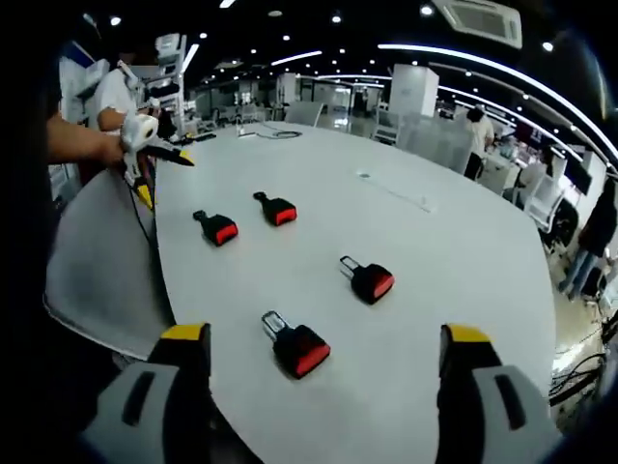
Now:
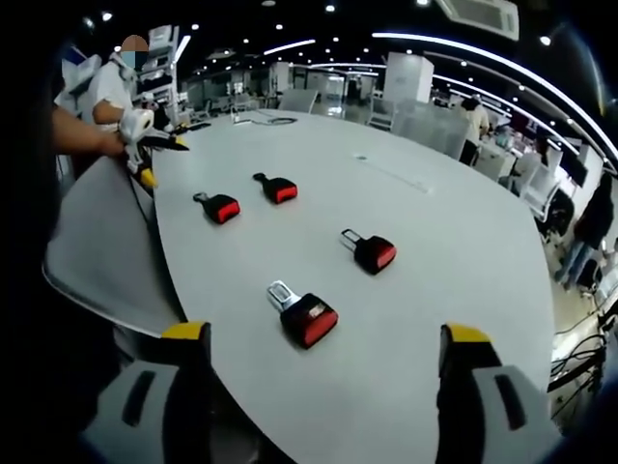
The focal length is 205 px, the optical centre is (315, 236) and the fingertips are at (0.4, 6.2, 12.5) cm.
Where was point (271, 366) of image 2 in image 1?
[264, 394]
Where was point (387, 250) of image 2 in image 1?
[385, 280]
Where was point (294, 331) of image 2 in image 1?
[287, 361]
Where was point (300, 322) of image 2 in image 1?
[293, 353]
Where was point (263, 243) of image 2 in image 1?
[260, 267]
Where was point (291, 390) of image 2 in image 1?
[283, 416]
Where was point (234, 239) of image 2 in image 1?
[231, 263]
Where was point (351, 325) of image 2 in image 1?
[344, 355]
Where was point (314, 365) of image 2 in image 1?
[306, 393]
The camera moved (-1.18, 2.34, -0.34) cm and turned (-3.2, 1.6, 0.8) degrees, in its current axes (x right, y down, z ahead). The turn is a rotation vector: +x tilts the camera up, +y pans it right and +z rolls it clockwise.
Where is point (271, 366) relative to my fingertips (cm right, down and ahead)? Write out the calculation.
In image 1: (264, 394)
Lens distortion: too large to triangulate
Depth ~ 17.7 cm
Right of the camera ~ -4.6 cm
Down from the camera ~ 13.4 cm
Offset = (right, down, depth) - fingertips = (-4.6, 13.4, 17.7) - (0.4, 6.2, 12.5) = (-5.0, 7.2, 5.2) cm
Would closing now pinch that exact spot? no
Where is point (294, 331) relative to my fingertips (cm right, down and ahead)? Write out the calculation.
In image 1: (287, 361)
Lens distortion: too large to triangulate
Depth ~ 19.3 cm
Right of the camera ~ -2.1 cm
Down from the camera ~ 9.6 cm
Offset = (right, down, depth) - fingertips = (-2.1, 9.6, 19.3) - (0.4, 6.2, 12.5) = (-2.5, 3.4, 6.8) cm
Would closing now pinch that exact spot? no
